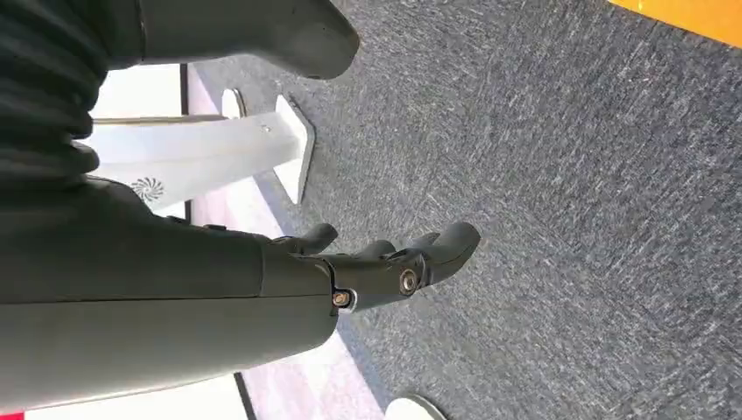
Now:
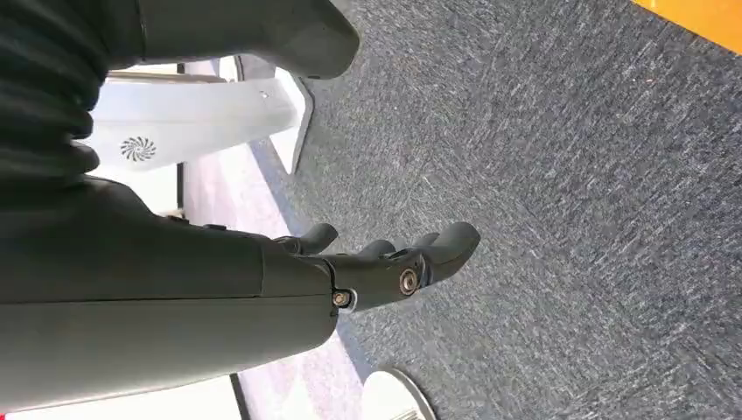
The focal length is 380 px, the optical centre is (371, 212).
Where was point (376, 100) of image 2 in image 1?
[376, 123]
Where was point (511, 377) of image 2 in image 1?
[537, 394]
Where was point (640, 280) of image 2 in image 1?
[662, 281]
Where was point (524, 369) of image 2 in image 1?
[550, 385]
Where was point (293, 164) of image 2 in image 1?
[299, 195]
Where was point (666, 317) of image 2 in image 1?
[694, 317]
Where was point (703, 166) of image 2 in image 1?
[712, 159]
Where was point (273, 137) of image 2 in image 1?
[277, 169]
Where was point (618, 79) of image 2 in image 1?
[614, 81]
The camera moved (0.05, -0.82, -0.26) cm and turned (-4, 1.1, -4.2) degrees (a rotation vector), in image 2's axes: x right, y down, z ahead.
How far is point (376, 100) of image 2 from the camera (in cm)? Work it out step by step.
Same point in image 1: (376, 123)
Lens distortion: small
With the camera's turn undone = (376, 123) rotated by (4, -1.1, 4.2) degrees = (376, 95)
Parallax in y = 95 - 100 = -5 px, too small to triangulate
Estimated depth ≈ 82.6 cm
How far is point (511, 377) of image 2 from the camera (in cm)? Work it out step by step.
Same point in image 1: (537, 394)
Lens distortion: small
With the camera's turn undone = (537, 394) rotated by (4, -1.1, 4.2) degrees = (511, 372)
Parallax in y = 372 - 377 = -5 px, too small to triangulate
Estimated depth ≈ 62.1 cm
